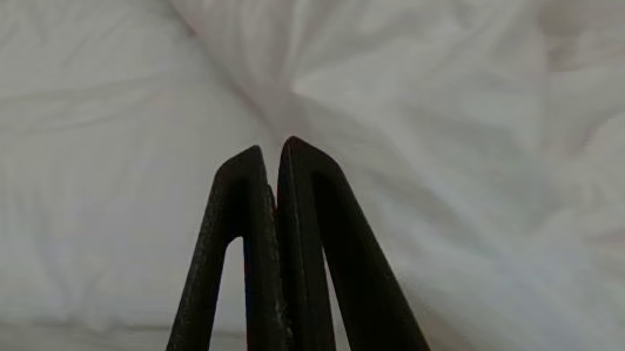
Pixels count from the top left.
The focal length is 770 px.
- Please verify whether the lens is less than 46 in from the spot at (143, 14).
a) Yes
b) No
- a
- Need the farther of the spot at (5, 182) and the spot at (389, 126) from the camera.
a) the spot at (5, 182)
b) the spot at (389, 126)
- a
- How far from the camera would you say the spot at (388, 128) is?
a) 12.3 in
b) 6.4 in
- a
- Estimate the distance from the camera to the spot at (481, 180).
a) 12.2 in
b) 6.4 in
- a
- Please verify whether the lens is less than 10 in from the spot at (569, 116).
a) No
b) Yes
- a
